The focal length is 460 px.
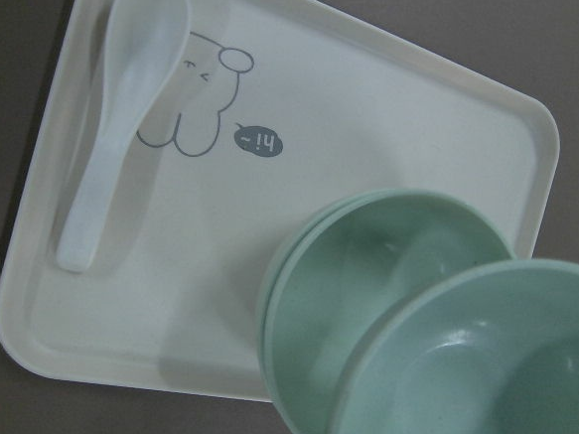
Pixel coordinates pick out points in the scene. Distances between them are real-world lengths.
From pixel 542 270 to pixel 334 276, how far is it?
4.19 inches

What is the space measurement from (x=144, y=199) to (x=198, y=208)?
0.028 m

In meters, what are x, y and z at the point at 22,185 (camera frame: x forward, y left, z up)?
(0.220, 0.127, 0.015)

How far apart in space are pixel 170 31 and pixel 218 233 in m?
0.105

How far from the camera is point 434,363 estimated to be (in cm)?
20.0

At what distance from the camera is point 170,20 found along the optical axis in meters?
0.220

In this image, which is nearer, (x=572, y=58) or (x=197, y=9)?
(x=197, y=9)

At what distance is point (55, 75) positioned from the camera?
21.0 cm

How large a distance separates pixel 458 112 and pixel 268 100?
128mm

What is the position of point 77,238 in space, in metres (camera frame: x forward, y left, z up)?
(0.218, 0.100, -0.010)

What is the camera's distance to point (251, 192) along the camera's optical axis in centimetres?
25.8

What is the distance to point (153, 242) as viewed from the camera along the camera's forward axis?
0.798 feet

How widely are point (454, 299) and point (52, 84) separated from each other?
0.199 metres

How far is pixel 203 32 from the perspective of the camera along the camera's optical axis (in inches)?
9.49

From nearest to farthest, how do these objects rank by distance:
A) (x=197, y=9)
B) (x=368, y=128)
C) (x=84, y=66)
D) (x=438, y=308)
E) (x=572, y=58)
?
(x=438, y=308), (x=84, y=66), (x=197, y=9), (x=368, y=128), (x=572, y=58)

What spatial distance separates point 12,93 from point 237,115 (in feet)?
0.352

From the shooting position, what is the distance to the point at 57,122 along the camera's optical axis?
0.216 meters

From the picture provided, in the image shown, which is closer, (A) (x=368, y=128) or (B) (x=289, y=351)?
(B) (x=289, y=351)

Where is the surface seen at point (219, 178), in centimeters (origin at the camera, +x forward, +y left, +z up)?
(25.2, 3.8, 2.1)

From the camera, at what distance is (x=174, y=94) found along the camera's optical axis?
23.9cm

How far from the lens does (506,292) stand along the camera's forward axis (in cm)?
18.3

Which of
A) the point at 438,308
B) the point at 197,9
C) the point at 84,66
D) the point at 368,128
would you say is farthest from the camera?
the point at 368,128

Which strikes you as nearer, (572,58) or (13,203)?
(13,203)
